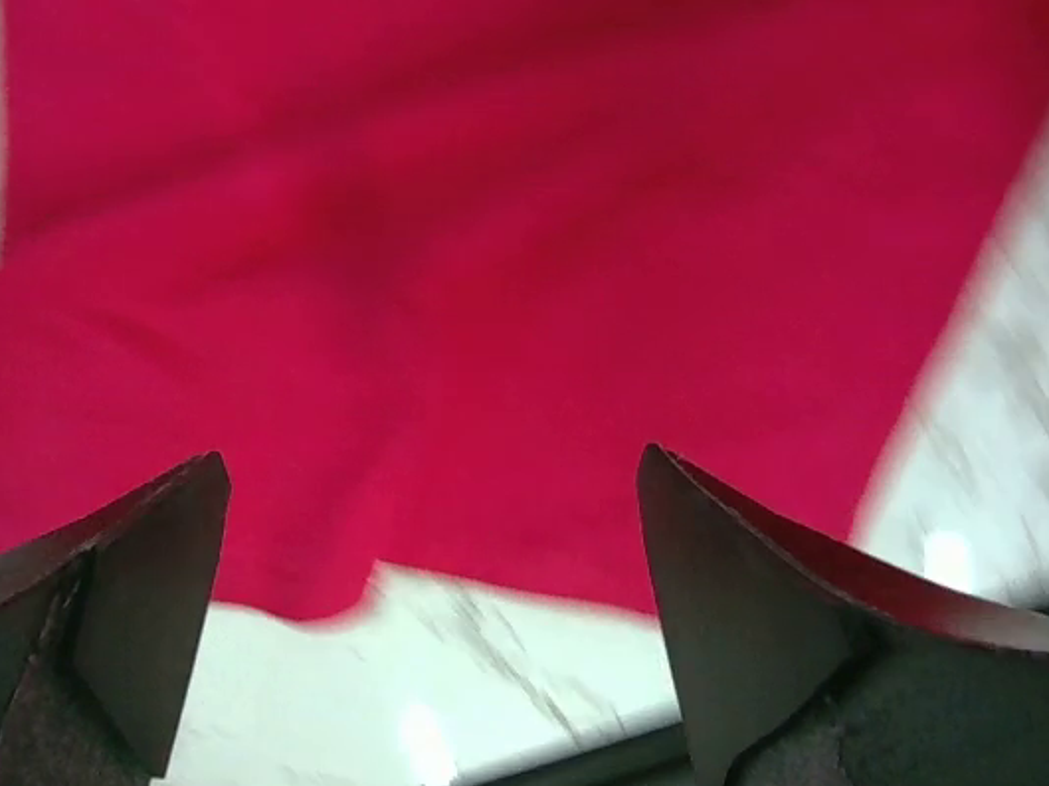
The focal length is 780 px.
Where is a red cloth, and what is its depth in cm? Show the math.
Pixel: (422, 204)
Opposite edges: (2, 258), (972, 258)
Apparent size = 972 - 2 = 970 px
True size ≈ 37.0 cm
Distance from the camera = focal length * true size / apparent size = 780 * 37.0 / 970 = 29.8 cm
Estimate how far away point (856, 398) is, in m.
0.316
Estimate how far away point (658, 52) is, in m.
0.275
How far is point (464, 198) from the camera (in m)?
0.283
